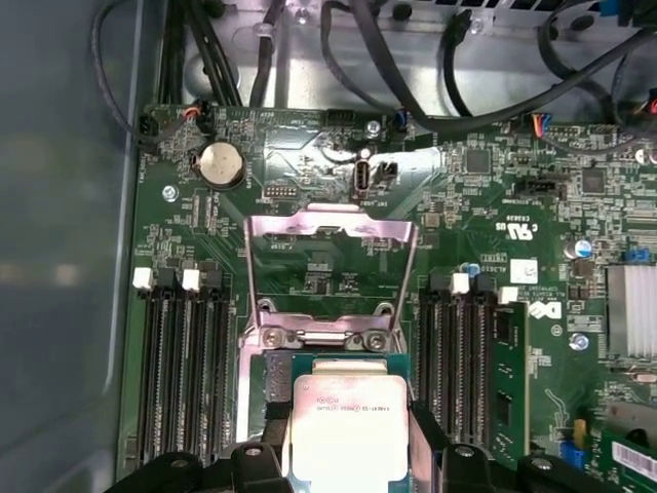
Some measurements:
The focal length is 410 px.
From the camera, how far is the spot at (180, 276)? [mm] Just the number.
186
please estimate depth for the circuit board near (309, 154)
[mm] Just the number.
195
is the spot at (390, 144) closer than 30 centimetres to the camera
yes
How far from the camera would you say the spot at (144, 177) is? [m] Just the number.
0.191
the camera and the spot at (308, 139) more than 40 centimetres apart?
no
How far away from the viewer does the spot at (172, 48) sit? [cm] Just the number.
21.2
